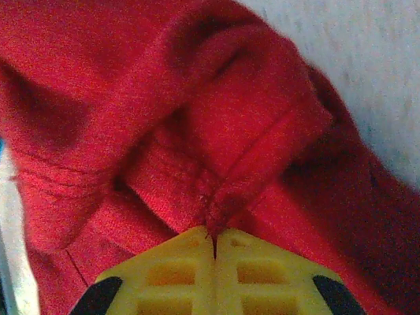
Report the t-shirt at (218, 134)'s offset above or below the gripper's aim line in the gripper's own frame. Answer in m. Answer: Jog 0.031 m up.
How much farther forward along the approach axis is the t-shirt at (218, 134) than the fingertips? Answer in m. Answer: About 0.013 m, forward only.
